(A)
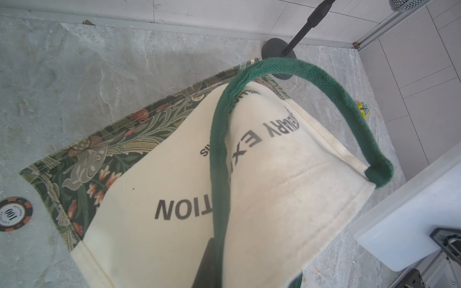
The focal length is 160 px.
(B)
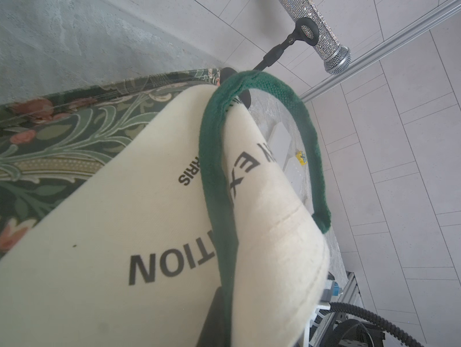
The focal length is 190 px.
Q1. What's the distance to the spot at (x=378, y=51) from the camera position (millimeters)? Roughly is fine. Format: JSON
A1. {"value_mm": 669}

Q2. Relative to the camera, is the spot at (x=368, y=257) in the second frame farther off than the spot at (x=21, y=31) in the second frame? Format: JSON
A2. {"value": true}

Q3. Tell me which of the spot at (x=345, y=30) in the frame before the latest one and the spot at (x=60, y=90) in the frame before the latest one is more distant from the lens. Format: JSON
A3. {"value": "spot at (x=345, y=30) in the frame before the latest one"}

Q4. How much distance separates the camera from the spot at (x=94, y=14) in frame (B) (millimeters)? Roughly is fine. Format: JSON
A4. {"value_mm": 315}

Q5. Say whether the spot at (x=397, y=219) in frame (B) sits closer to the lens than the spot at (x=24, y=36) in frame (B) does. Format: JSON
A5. {"value": false}

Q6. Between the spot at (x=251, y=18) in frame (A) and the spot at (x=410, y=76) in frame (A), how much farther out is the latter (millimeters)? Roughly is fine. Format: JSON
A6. {"value_mm": 167}

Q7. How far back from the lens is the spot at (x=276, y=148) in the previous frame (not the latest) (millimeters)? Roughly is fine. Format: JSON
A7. {"value_mm": 78}

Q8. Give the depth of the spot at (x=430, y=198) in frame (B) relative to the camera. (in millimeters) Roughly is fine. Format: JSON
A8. {"value_mm": 625}

